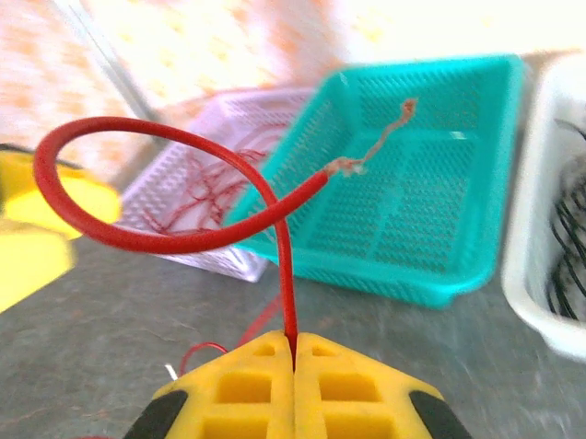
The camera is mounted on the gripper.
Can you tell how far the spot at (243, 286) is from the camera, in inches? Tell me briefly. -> The range from the camera to the spot at (243, 286) is 18.2 in.
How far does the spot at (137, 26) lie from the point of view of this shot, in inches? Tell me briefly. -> The spot at (137, 26) sits 26.7 in from the camera.
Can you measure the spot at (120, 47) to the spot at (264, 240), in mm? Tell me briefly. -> As the crow flies, the spot at (120, 47) to the spot at (264, 240) is 592 mm.
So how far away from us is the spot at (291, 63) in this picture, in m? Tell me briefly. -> The depth of the spot at (291, 63) is 0.594 m.
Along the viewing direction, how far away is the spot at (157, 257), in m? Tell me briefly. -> In this image, the depth of the spot at (157, 257) is roughly 0.556 m.
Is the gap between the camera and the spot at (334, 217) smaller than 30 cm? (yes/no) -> No.
